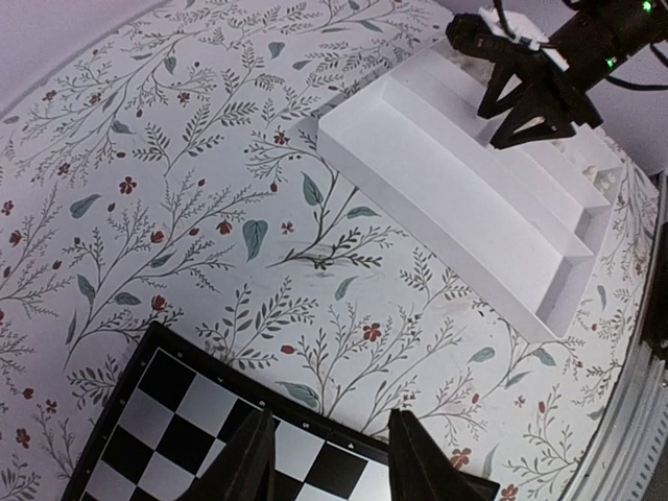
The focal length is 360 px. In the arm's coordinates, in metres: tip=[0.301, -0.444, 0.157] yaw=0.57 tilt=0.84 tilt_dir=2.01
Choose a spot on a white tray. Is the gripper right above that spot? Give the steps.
White tray: at (516, 218)
Spot straight below the gripper: (304, 402)
Error right in the image ≈ 0.196 m
Error up in the image ≈ 0.151 m
Image right, in the arm's axes = (cos(yaw), sin(yaw)) = (cos(0.57), sin(0.57)) = (0.842, 0.540)
Image up, in the arm's axes = (-sin(yaw), cos(yaw)) = (-0.540, 0.842)
Move = error right * image right + error up * image up = 0.196 * (0.842, 0.540) + 0.151 * (-0.540, 0.842) = (0.083, 0.233) m
Goal = tip + move = (0.301, -0.444) + (0.083, 0.233) = (0.384, -0.211) m
Distance to move = sqrt(0.083^2 + 0.233^2) = 0.247 m
Lined up (within 0.02 m)? 0.247 >= 0.02, so no
